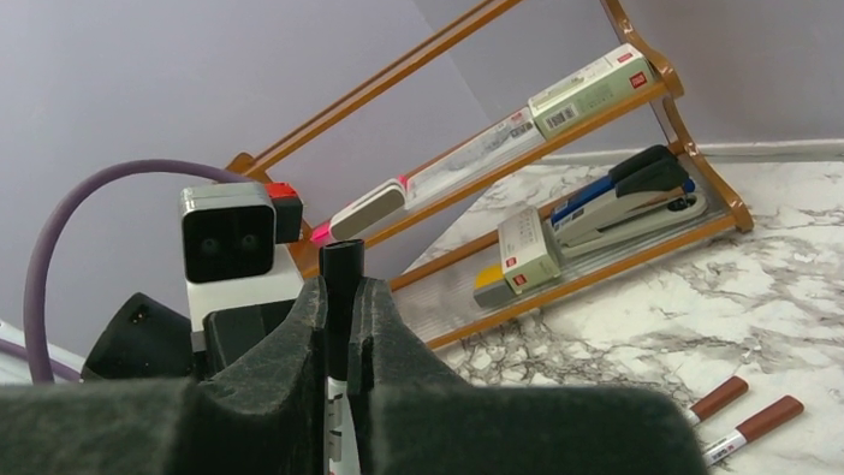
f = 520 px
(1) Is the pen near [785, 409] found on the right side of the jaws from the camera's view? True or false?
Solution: true
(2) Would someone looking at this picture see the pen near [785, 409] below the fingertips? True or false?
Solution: true
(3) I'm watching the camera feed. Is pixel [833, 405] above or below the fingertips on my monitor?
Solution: below
